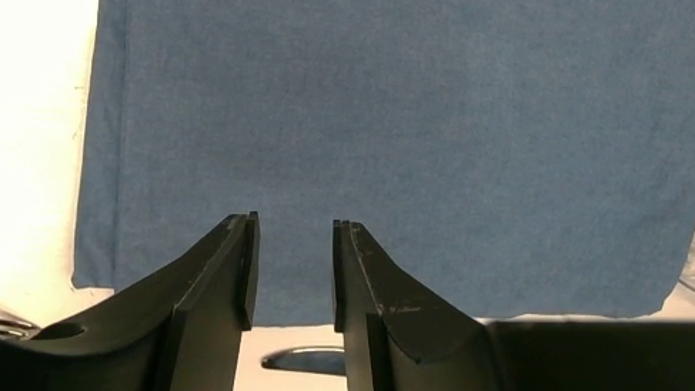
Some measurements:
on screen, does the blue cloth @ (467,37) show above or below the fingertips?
In the picture, the blue cloth @ (467,37) is above the fingertips.
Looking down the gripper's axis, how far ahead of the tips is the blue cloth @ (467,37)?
Roughly 0.214 m ahead of the tips.
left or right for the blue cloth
Should be right.
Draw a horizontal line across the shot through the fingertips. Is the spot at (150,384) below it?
Yes.
